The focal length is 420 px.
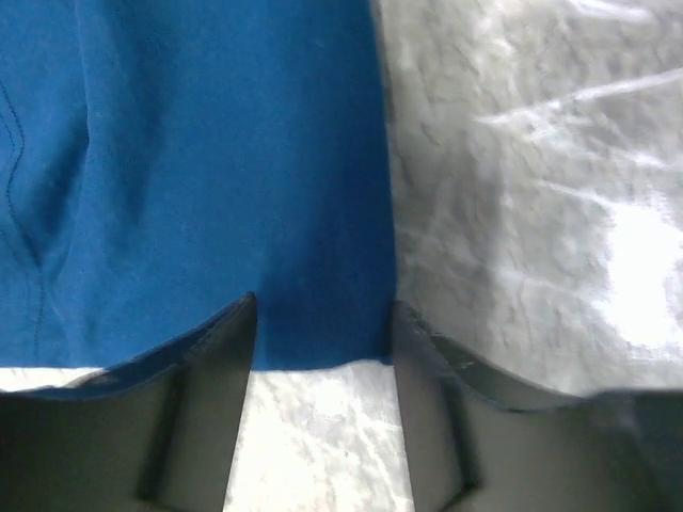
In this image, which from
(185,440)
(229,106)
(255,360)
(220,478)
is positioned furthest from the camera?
(255,360)

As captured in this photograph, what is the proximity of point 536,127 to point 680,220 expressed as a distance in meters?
0.048

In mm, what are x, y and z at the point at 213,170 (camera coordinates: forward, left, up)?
(155, 47, 33)

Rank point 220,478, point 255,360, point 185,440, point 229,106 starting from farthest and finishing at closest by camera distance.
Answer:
1. point 255,360
2. point 229,106
3. point 220,478
4. point 185,440

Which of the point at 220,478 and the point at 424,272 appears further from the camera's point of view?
the point at 424,272

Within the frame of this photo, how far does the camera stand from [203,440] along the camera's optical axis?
94 mm

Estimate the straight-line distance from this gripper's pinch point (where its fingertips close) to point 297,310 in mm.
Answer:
14

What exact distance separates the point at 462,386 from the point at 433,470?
0.021 metres

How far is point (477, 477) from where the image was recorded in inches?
2.42

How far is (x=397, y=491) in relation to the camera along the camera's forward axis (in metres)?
0.169

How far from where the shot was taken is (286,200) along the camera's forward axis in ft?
0.487

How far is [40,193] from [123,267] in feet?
0.170

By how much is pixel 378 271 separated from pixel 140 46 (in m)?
0.113

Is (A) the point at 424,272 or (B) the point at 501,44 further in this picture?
(A) the point at 424,272

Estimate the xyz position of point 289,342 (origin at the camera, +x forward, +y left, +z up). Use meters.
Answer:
(0.164, 0.020, -0.033)

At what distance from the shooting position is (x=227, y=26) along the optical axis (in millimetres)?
139

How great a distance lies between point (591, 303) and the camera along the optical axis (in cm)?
12.9

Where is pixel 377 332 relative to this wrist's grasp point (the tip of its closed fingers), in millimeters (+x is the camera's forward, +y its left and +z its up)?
(4, -20, -9)

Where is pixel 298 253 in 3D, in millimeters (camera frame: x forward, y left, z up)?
(152, 15, 2)

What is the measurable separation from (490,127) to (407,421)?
9.2cm

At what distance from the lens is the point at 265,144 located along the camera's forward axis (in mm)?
146

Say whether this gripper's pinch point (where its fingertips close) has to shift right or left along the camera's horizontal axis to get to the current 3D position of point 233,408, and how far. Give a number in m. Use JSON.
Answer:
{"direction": "left", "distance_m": 0.025}

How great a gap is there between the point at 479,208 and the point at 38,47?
180 millimetres

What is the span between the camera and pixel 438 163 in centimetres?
13.8

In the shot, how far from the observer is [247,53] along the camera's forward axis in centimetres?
14.0

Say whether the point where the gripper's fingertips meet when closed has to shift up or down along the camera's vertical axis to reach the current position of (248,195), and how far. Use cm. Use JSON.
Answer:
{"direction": "up", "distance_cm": 4.1}

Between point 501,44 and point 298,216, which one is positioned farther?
point 298,216
